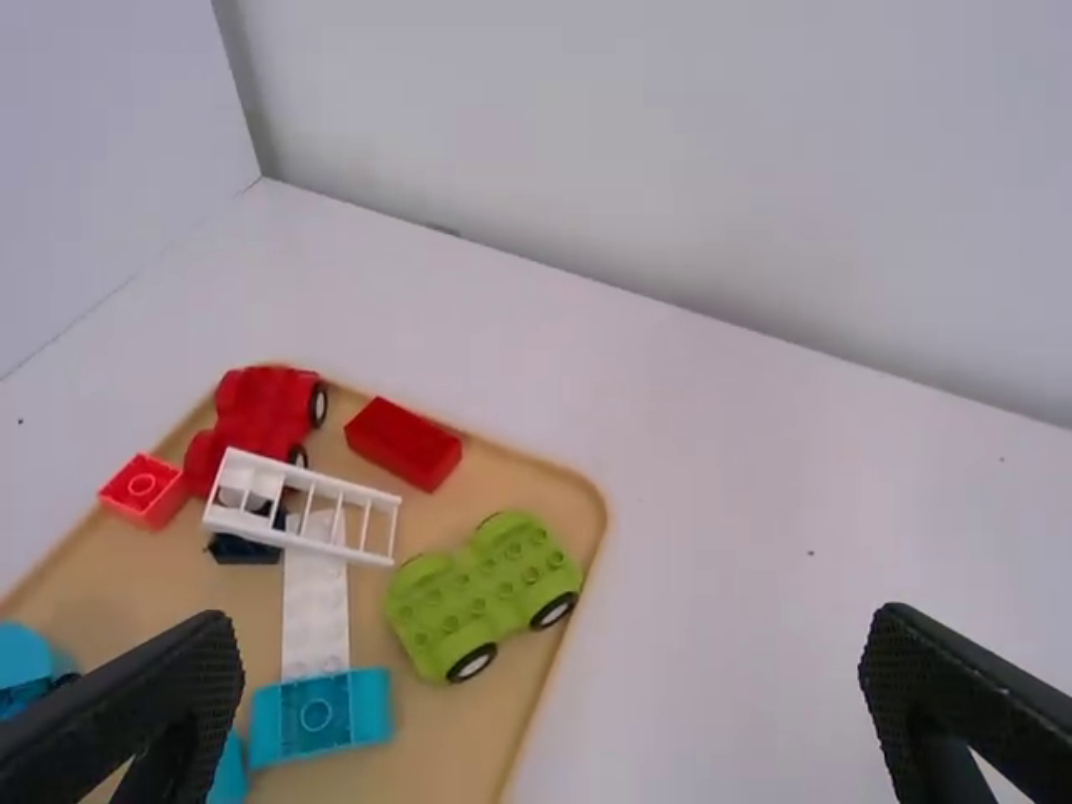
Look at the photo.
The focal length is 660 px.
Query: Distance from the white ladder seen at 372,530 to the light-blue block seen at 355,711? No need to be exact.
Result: Close to 0.10 m.
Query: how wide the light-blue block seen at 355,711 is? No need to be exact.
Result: I'd put it at 0.03 m.
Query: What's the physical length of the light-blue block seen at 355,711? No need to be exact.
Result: 0.06 m.
